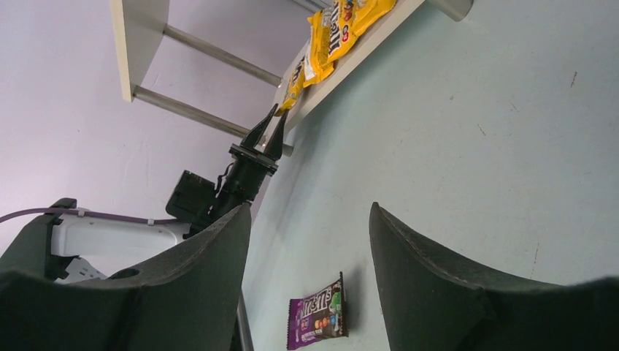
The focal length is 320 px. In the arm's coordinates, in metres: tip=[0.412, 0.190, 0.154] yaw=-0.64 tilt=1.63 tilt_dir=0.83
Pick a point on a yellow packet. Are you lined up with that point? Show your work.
Yellow packet: pixel (297, 76)
Spot straight below the gripper: (505, 280)
Gap right in the image ≈ -0.120 m
Gap up in the image ≈ 0.382 m
Image right, in the arm's axes = (cos(yaw), sin(yaw)) = (cos(-0.64), sin(-0.64)) = (0.802, -0.597)
Image up, in the arm's axes = (-sin(yaw), cos(yaw)) = (0.597, 0.802)
Move = gap right × image right + gap up × image up = -0.120 × (0.802, -0.597) + 0.382 × (0.597, 0.802) = (0.132, 0.378) m
Target = tip + move = (0.412, 0.190) + (0.132, 0.378) = (0.544, 0.568) m
Distance to move = √(0.132² + 0.378²) = 0.400 m
Lined up (within 0.02 m)? 0.400 ≥ 0.02, so no
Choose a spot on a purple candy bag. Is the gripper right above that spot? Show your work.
Purple candy bag: pixel (317, 312)
Spot straight below the gripper: (505, 280)
Gap right in the image ≈ -0.208 m
Gap up in the image ≈ 0.051 m, ignoring height (the point only appears below the landing spot because of the viewpoint)
Image right, in the arm's axes = (cos(yaw), sin(yaw)) = (cos(-0.64), sin(-0.64)) = (0.802, -0.597)
Image up, in the arm's axes = (-sin(yaw), cos(yaw)) = (0.597, 0.802)
Move = gap right × image right + gap up × image up = -0.208 × (0.802, -0.597) + 0.051 × (0.597, 0.802) = (-0.136, 0.165) m
Target = tip + move = (0.412, 0.190) + (-0.136, 0.165) = (0.276, 0.355) m
Distance to move = √((-0.136)² + 0.165²) = 0.214 m
Lined up (within 0.02 m)? 0.214 ≥ 0.02, so no
